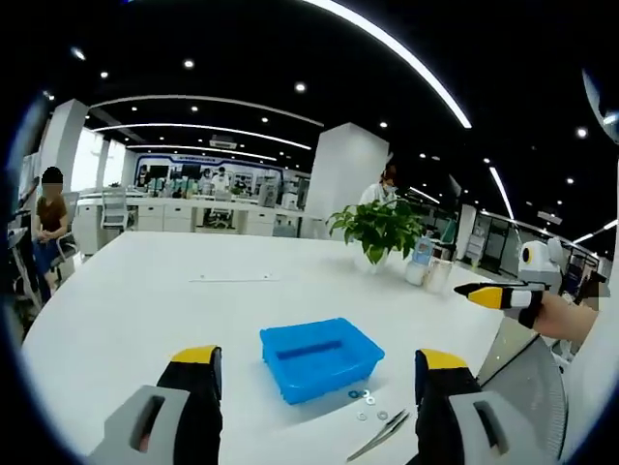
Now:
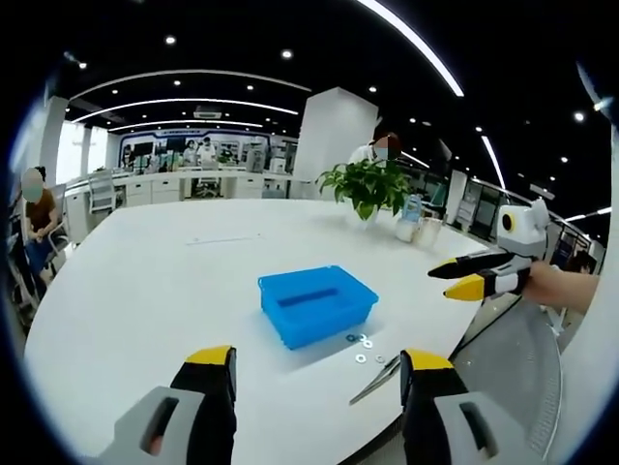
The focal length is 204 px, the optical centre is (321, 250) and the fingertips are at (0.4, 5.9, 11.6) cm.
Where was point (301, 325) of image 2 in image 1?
[302, 379]
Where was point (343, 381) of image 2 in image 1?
[342, 438]
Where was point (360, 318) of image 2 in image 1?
[364, 373]
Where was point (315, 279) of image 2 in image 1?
[319, 332]
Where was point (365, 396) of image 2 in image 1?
[364, 453]
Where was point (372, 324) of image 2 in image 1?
[376, 379]
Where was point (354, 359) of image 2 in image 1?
[355, 416]
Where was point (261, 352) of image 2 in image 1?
[259, 404]
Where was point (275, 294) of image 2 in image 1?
[277, 347]
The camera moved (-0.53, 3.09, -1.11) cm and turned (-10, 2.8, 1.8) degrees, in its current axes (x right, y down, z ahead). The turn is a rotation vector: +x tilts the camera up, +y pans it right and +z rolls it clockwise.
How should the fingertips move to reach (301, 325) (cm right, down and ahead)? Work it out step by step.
Match in image 1: (302, 379)
Lens distortion: too large to triangulate
Estimated depth ≈ 23.8 cm
Right of the camera ≈ -2.5 cm
Down from the camera ≈ 9.1 cm
Offset = (right, down, depth) - fingertips = (-2.5, 9.1, 23.8) - (0.4, 5.9, 11.6) = (-2.9, 3.2, 12.2) cm
Between the fingers? no
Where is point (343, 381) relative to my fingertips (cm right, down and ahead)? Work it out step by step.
Match in image 1: (342, 438)
Lens distortion: too large to triangulate
Estimated depth ≈ 22.3 cm
Right of the camera ≈ 2.9 cm
Down from the camera ≈ 16.8 cm
Offset = (right, down, depth) - fingertips = (2.9, 16.8, 22.3) - (0.4, 5.9, 11.6) = (2.5, 10.9, 10.7) cm
Between the fingers? no
